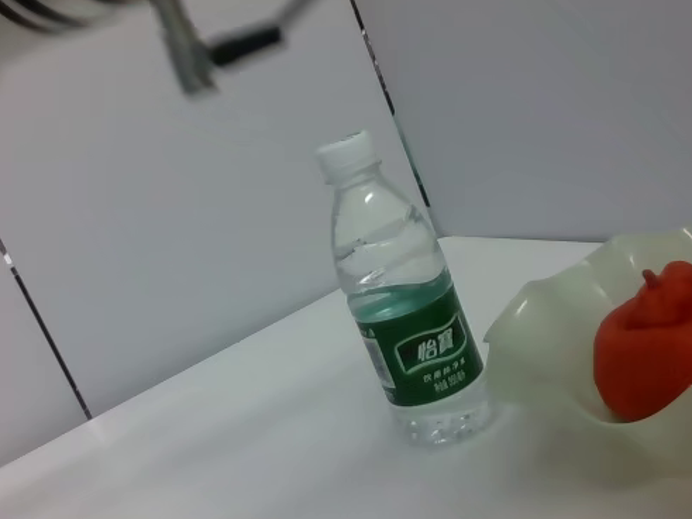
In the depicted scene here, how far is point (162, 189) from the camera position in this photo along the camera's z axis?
0.82 m

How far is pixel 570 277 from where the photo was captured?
504 mm

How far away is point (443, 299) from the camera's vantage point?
0.46m

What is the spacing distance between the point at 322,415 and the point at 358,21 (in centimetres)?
45.0

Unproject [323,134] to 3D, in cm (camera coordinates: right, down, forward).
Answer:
(-2.3, -12.8, 87.4)

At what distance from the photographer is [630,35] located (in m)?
0.60

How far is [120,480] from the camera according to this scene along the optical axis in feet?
2.04

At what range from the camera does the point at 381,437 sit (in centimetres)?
52.5

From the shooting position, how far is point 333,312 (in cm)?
81.8

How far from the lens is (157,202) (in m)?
0.82

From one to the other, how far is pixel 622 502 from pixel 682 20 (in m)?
0.33

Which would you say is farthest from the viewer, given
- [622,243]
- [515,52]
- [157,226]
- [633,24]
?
[157,226]

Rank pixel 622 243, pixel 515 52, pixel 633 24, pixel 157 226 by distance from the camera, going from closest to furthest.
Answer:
pixel 622 243 → pixel 633 24 → pixel 515 52 → pixel 157 226

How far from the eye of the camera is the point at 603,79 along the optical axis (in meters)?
0.64

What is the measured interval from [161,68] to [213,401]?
12.57 inches

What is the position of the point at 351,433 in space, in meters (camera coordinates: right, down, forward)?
(0.004, 0.112, 0.545)

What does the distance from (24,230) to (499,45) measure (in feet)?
1.47

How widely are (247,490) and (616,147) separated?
0.37m

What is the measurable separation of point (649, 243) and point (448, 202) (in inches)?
15.23

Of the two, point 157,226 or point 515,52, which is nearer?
point 515,52

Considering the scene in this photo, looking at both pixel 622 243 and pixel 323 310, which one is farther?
pixel 323 310

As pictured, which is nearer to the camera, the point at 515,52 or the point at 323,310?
the point at 515,52

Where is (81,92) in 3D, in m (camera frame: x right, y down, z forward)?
(-0.241, -0.152, 0.782)
